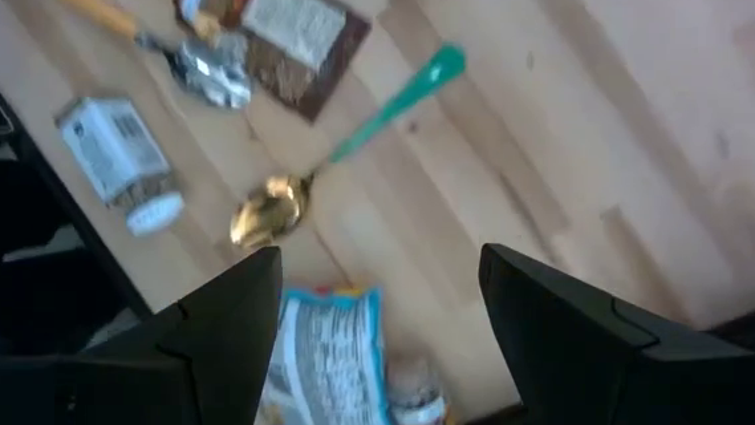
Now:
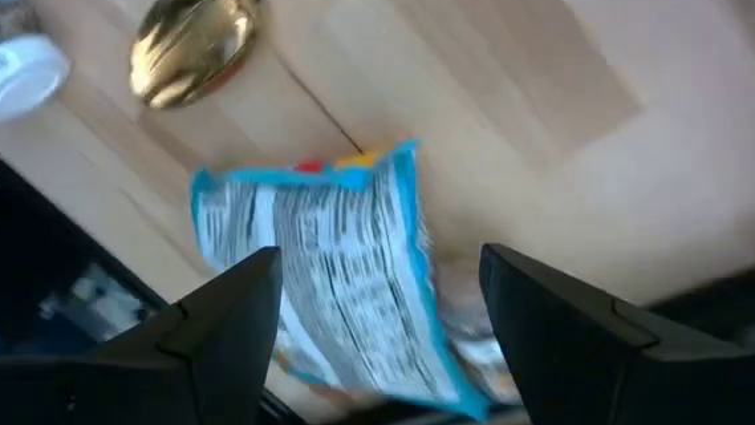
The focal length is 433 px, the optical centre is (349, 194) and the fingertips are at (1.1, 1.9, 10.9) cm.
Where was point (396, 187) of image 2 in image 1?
[368, 310]
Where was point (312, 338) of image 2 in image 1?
[305, 397]
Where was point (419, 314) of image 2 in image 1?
[373, 389]
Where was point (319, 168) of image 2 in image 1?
[326, 293]
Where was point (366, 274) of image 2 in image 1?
[346, 358]
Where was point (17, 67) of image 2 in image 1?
[160, 208]
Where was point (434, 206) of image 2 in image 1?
[389, 324]
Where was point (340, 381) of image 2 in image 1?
out of view
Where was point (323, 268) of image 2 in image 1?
[321, 351]
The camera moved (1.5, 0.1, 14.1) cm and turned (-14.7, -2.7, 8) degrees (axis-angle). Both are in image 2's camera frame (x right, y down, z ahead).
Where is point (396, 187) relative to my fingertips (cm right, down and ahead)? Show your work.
Same point in image 1: (368, 310)
Lens distortion: small
Without the rotation = (368, 310) rotated by (14.7, 2.7, -8) degrees = (395, 192)
Disparity in y = 192 - 187 = 5 px, too small to triangulate
Depth: about 15.3 cm
Right of the camera = (x - centre x) * depth / focal length = (396 - 349) * 15.3 / 433 = 1.7 cm
Down from the camera = (y - centre y) * depth / focal length = (187 - 194) * 15.3 / 433 = -0.2 cm
Offset = (right, down, depth) - fingertips = (1.7, -0.2, 15.3) - (1.1, 1.9, 10.9) = (0.6, -2.1, 4.4) cm
Between the fingers? no
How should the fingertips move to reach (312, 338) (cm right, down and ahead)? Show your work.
Same point in image 1: (305, 397)
Lens distortion: small
Without the rotation = (305, 397) rotated by (14.7, 2.7, -8) degrees = (347, 276)
Disparity in y = 276 - 338 = -62 px
Pixels from centre = 276 - 194 = 82 px
Depth = (focal length * move down - pixels from centre * move ahead) / disparity = (433 * 0.1 - 82 * 14.1) / (-62) = (43.3 - 1156.2) / (-62) = -1112.9 / (-62) = 18.0 cm
Right of the camera = (x - centre x) * depth / focal length = (312 - 349) * 18.0 / 433 = -1.5 cm
Down from the camera = (y - centre y) * depth / focal length = (338 - 194) * 18.0 / 433 = 6.0 cm
Offset = (right, down, depth) - fingertips = (-1.5, 6.0, 18.0) - (1.1, 1.9, 10.9) = (-2.6, 4.1, 7.1) cm
Between the fingers? no
